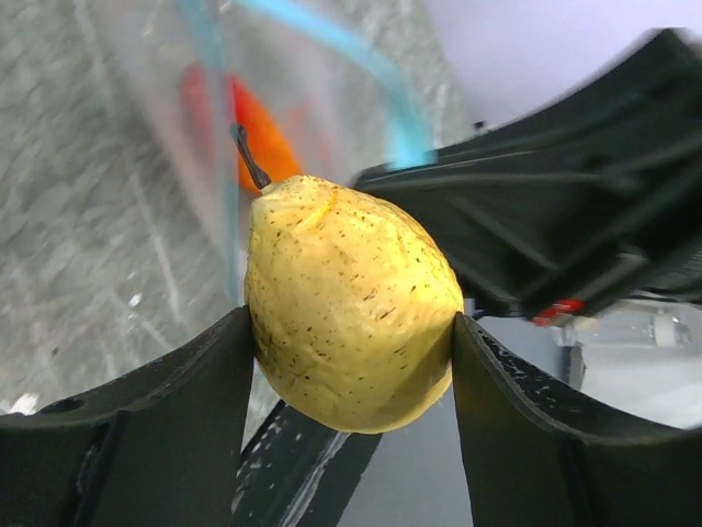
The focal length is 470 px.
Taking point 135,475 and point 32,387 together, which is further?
point 32,387

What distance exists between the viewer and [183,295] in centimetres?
32.6

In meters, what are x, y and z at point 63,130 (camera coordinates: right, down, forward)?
(-0.166, -0.077, 0.280)

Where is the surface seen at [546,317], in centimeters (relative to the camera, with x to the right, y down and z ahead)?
(8.0, 2.2, 18.8)

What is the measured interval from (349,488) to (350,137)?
0.325m

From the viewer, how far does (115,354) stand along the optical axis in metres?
0.291

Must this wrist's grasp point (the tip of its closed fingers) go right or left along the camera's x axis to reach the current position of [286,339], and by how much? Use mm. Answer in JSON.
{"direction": "left", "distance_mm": 20}

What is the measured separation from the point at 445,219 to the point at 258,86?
27.2 cm

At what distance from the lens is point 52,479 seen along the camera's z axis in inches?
2.21

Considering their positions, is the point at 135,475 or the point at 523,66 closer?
the point at 135,475

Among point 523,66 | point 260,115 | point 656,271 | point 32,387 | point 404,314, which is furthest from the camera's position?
point 523,66

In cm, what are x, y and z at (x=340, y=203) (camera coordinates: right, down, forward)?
(-0.3, -1.7, 13.6)

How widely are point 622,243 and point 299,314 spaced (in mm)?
117

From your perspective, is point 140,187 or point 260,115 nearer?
point 140,187

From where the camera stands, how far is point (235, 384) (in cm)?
12.2

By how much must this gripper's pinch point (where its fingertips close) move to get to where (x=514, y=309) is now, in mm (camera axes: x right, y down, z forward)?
(66, 0, 43)

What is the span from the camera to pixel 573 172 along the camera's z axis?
152 mm

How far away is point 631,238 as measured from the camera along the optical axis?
0.530 ft

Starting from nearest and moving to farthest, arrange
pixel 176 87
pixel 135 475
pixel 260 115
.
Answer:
1. pixel 135 475
2. pixel 176 87
3. pixel 260 115

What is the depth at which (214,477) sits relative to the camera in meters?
0.107

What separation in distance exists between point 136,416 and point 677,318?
835 mm

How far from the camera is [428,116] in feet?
1.899

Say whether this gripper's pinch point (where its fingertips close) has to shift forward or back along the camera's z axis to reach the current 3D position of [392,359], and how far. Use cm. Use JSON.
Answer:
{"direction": "back", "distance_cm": 2.1}

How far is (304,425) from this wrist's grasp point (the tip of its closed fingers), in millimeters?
269

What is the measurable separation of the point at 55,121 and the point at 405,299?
25.5cm

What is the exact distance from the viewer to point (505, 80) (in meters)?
0.625

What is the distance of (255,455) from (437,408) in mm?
245
